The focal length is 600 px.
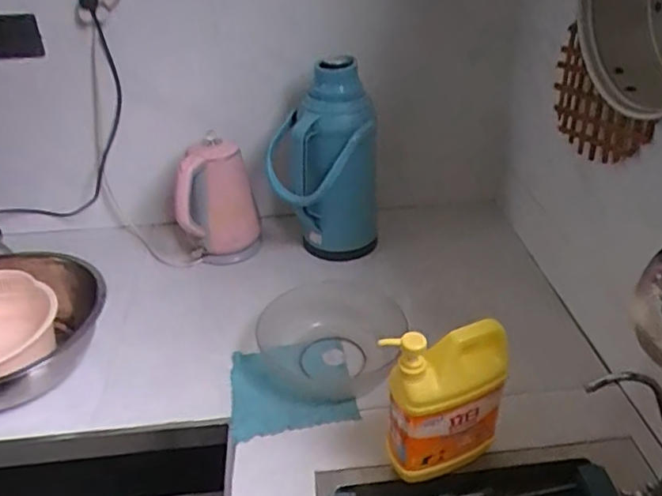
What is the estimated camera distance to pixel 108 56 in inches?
44.13

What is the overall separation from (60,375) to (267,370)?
0.308 m

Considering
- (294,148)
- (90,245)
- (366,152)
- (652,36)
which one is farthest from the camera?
(90,245)

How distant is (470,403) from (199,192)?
2.194 ft

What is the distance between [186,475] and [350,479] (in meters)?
0.316

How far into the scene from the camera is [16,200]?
4.409 feet

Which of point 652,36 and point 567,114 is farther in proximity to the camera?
point 567,114

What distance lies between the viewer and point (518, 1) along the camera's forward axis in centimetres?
129.1

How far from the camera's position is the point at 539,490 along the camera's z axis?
810 millimetres

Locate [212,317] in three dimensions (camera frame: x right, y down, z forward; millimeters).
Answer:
(-227, 133, 1159)

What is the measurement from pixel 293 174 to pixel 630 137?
2.163 ft

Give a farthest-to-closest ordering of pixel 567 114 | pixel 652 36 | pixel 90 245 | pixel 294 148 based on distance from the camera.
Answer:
pixel 90 245
pixel 294 148
pixel 567 114
pixel 652 36

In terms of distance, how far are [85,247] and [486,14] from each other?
3.284ft

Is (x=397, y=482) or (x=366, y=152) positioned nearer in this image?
(x=397, y=482)

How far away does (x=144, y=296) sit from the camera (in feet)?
3.954

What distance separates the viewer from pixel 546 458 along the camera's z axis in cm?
83.9

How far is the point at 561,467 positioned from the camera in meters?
0.814

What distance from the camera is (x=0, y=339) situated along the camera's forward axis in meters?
1.024

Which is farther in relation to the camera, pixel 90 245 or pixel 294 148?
pixel 90 245

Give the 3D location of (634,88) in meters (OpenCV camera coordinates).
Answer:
(0.351, -0.185, 0.685)

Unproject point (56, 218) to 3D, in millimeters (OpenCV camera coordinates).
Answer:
(-599, -65, 1331)

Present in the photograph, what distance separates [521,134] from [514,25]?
0.319 meters

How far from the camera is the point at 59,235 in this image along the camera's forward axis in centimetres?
134.6
